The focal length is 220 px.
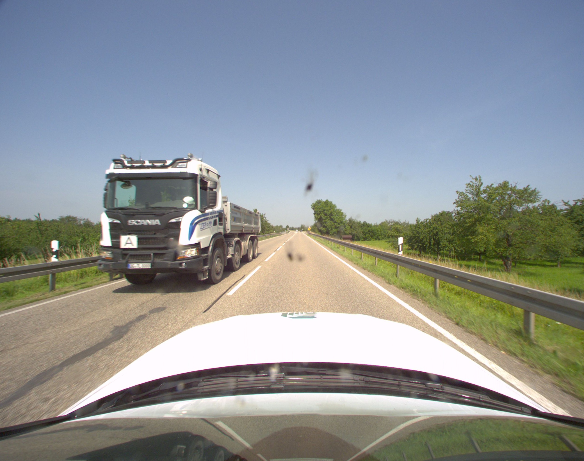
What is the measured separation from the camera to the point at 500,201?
22.9 meters

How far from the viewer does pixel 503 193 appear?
72.2 ft

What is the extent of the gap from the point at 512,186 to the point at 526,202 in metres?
2.17

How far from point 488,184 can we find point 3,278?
3154cm

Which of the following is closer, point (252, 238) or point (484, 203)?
point (252, 238)

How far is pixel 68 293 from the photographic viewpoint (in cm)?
558

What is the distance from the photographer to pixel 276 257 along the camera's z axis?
1219 centimetres

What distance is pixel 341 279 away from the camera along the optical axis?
668 cm

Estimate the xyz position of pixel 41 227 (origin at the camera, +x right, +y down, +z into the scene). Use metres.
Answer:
(-46.43, -0.37, 39.78)

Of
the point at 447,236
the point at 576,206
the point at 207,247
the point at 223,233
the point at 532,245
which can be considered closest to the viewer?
the point at 207,247

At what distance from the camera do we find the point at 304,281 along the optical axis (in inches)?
257

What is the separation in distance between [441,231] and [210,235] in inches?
1378

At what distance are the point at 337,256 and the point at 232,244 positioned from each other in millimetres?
6304

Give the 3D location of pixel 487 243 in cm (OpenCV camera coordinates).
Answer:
(1913, 145, 2185)

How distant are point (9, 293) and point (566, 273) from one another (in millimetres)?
41064

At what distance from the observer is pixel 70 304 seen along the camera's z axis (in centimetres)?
462

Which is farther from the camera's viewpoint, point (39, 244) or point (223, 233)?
point (39, 244)

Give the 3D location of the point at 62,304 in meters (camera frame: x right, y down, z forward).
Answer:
(-5.00, 1.58, 4.67)

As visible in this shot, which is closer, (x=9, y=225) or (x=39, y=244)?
(x=9, y=225)

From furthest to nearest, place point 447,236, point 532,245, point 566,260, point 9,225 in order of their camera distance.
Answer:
point 566,260, point 447,236, point 532,245, point 9,225

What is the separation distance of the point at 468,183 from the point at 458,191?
192cm

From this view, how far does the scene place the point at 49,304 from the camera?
465cm

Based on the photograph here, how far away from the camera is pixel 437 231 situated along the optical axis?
105 ft
